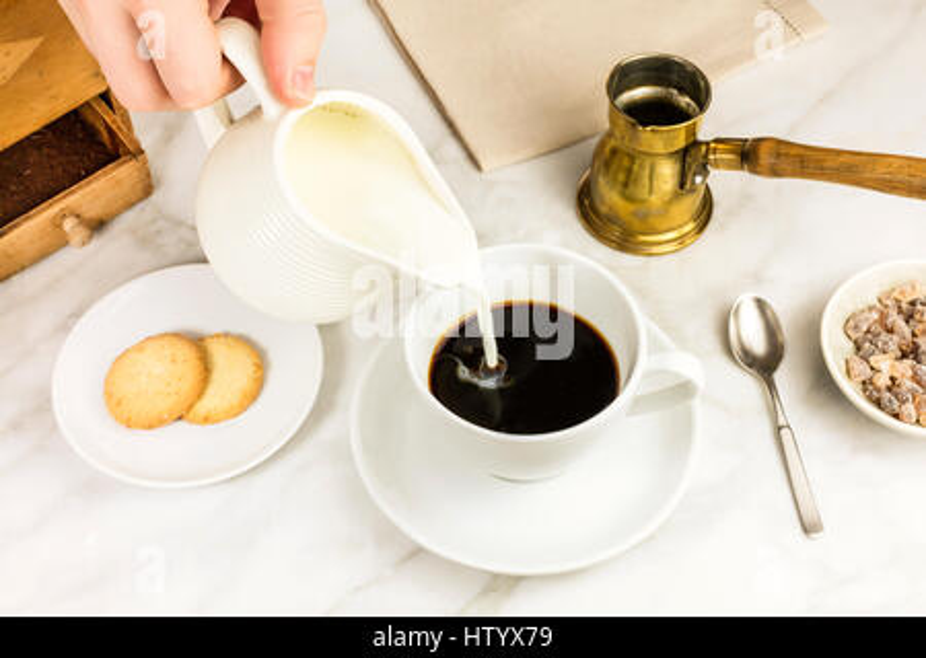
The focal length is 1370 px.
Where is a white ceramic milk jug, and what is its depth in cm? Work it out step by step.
Position in the image: (272, 208)
Endpoints: (227, 19), (319, 321)
Apparent size = √((319 − 227)² + (321 − 19)²) = 316 px
True size ≈ 12.2 cm
Depth = focal length × true size / apparent size = 1370 × 12.2 / 316 = 52.9 cm
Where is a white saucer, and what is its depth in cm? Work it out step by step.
Position in the image: (503, 506)
Endpoints: (354, 457), (675, 502)
Apparent size = √((675 − 354)² + (502 − 457)²) = 324 px
True size ≈ 13.6 cm
Depth = focal length × true size / apparent size = 1370 × 13.6 / 324 = 57.5 cm
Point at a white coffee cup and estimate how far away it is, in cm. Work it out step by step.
Position in the image: (571, 297)
Endpoints: (406, 350), (700, 367)
Apparent size = √((700 − 406)² + (367 − 350)²) = 294 px
True size ≈ 12.1 cm
Depth = focal length × true size / apparent size = 1370 × 12.1 / 294 = 56.4 cm
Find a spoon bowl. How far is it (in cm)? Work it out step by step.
Position in the image: (756, 336)
Endpoints: (745, 295), (766, 375)
Apparent size = √((766 − 745)² + (375 − 295)²) = 83 px
True size ≈ 3.8 cm
Depth = focal length × true size / apparent size = 1370 × 3.8 / 83 = 62.7 cm
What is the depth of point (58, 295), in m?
0.670
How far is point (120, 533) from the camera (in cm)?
60.2
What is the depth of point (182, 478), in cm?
59.4
